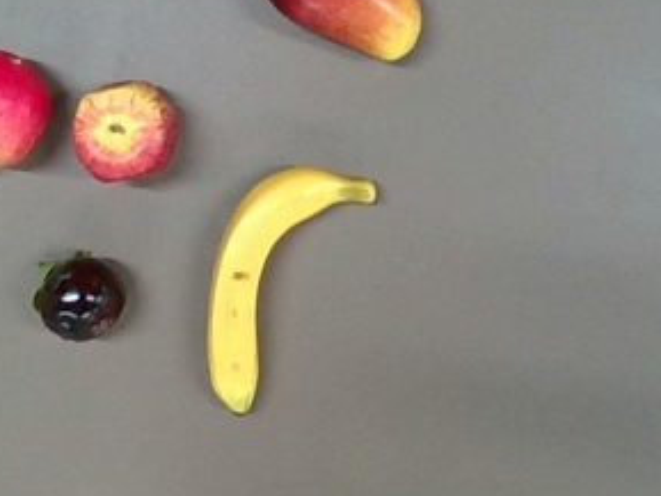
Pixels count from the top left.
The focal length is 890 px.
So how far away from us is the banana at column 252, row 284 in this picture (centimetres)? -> That's 61.2 cm.
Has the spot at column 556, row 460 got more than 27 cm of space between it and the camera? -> Yes.
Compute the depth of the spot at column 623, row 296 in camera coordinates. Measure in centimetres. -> Close to 65.1 cm.
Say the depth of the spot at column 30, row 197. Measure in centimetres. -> 63.5 cm, roughly.
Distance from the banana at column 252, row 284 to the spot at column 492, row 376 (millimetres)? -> Close to 190 mm.
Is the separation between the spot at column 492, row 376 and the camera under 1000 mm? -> Yes.
